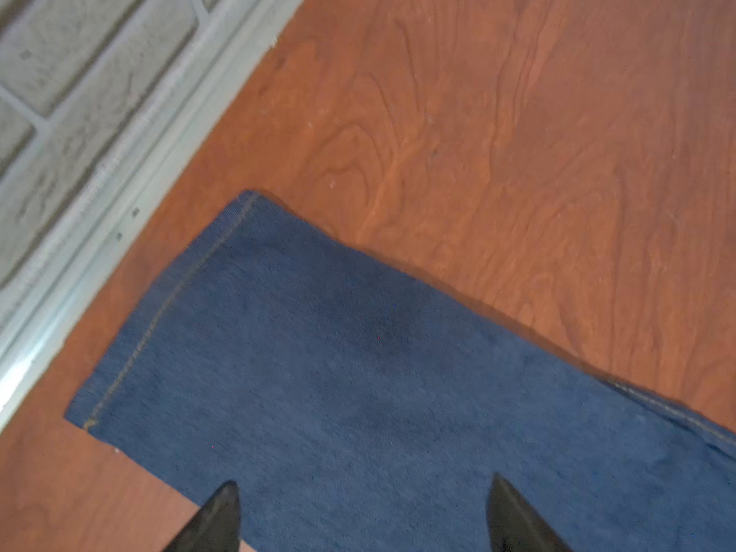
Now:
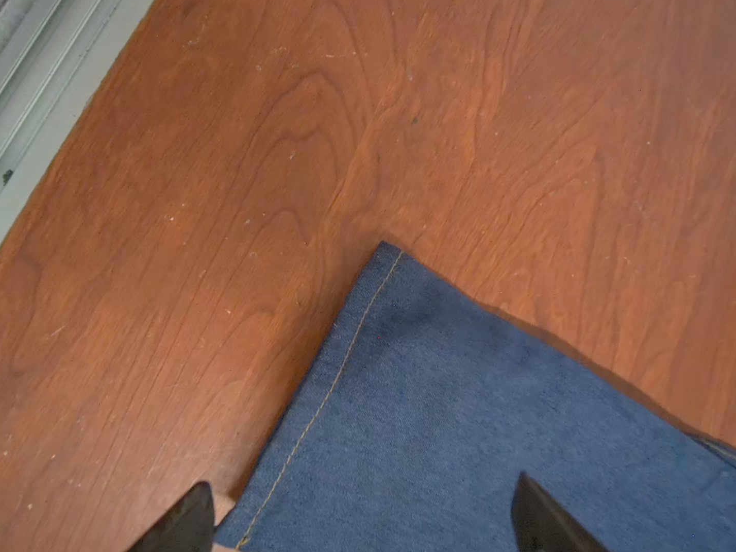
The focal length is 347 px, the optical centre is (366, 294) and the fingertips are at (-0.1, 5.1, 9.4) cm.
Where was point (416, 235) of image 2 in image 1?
[437, 244]
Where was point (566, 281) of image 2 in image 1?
[593, 286]
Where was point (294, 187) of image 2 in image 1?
[333, 208]
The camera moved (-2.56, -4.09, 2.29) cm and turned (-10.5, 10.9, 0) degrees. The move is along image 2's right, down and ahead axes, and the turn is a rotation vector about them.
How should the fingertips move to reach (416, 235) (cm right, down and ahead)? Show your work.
Same point in image 1: (437, 244)
Lens distortion: small
Corrected for the turn = (437, 244) rotated by (10.5, -10.9, 0) degrees = (371, 178)
Parallax in y = 178 − 235 = -57 px
Pixels from centre = 178 − 294 = -116 px
Depth = (focal length × move down − pixels from centre × move ahead) / parallax = (347 × (-4.09) − (-116) × 2.29) / (-57) = (-1419.23 − (-265.64)) / (-57) = -1153.59 / (-57) = 20.2 cm
Right of the camera ≈ 2.9 cm
Down from the camera ≈ -3.2 cm
From the fingertips = (right, down, depth) − fingertips = (2.9, -3.2, 20.2) − (-0.1, 5.1, 9.4) = (3.0, -8.3, 10.8) cm
If I closed now, would that point be between the fingertips? no
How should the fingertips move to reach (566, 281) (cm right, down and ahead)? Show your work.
Same point in image 1: (593, 286)
Lens distortion: small
Corrected for the turn = (593, 286) rotated by (10.5, -10.9, 0) degrees = (512, 225)
Parallax in y = 225 − 281 = -56 px
Pixels from centre = 225 − 294 = -69 px
Depth = (focal length × move down − pixels from centre × move ahead) / parallax = (347 × (-4.09) − (-69) × 2.29) / (-56) = (-1419.23 − (-158.01)) / (-56) = -1261.22 / (-56) = 22.5 cm
Right of the camera = (x − centre x) × depth / focal length = (566 − 366) × 22.5 / 347 = 13.0 cm
Down from the camera = (y − centre y) × depth / focal length = (281 − 294) × 22.5 / 347 = -0.8 cm
From the fingertips = (right, down, depth) − fingertips = (13.0, -0.8, 22.5) − (-0.1, 5.1, 9.4) = (13.1, -5.9, 13.1) cm
If I closed now, would that point be between the fingertips? no
